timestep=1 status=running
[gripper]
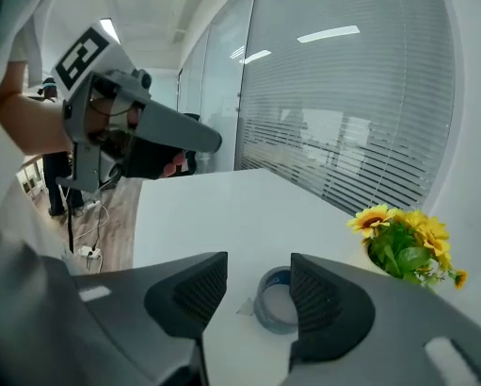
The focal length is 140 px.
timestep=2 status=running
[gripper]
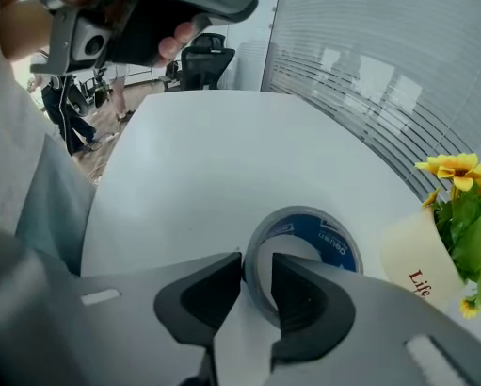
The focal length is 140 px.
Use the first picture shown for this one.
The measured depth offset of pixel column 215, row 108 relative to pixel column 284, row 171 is five hundred ninety millimetres.
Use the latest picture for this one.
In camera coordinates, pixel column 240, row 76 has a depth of one thousand fifty-five millimetres.
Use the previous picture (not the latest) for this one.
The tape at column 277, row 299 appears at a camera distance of two hundred two millimetres.
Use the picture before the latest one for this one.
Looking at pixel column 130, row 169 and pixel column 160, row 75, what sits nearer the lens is pixel column 130, row 169.
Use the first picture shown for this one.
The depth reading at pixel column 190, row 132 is one hundred fifteen millimetres.
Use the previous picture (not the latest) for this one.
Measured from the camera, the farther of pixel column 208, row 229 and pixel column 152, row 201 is pixel column 152, row 201.
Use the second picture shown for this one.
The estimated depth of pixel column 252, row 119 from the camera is three hundred five millimetres.
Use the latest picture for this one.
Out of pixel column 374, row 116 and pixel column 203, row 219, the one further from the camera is pixel column 374, row 116.
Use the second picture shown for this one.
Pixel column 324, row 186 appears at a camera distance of one hundred ninety-four millimetres.
